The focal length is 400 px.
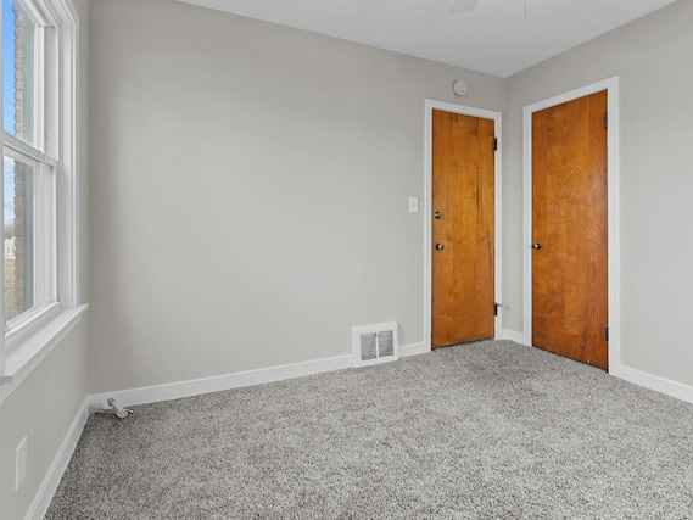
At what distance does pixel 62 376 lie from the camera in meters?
1.78

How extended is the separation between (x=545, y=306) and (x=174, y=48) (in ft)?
11.0

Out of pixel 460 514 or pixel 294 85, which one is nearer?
pixel 460 514

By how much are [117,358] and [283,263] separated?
1158mm

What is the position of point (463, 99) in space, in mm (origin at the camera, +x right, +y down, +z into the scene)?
(1026, -1410, 3550)

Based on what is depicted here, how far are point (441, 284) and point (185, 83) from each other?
246cm

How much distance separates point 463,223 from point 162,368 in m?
2.64

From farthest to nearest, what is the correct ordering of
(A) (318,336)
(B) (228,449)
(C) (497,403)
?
(A) (318,336) → (C) (497,403) → (B) (228,449)

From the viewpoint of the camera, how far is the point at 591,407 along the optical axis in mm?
2373

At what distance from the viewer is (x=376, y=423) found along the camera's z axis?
2183 mm

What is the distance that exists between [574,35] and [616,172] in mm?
1051

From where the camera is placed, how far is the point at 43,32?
1818 millimetres

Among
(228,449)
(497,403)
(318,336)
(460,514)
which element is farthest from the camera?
(318,336)

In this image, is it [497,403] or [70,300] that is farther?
[497,403]

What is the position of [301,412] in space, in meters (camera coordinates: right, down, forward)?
(-0.26, 0.88, 2.33)

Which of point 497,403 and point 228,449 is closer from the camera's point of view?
point 228,449

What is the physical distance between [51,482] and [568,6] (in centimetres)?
371

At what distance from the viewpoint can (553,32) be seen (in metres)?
2.91

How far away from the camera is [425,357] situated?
3309 mm

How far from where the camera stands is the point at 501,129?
12.4 feet

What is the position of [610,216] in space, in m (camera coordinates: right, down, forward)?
(1.90, -0.32, 2.91)

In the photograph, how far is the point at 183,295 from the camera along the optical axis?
2.55 meters

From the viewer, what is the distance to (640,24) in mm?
2703
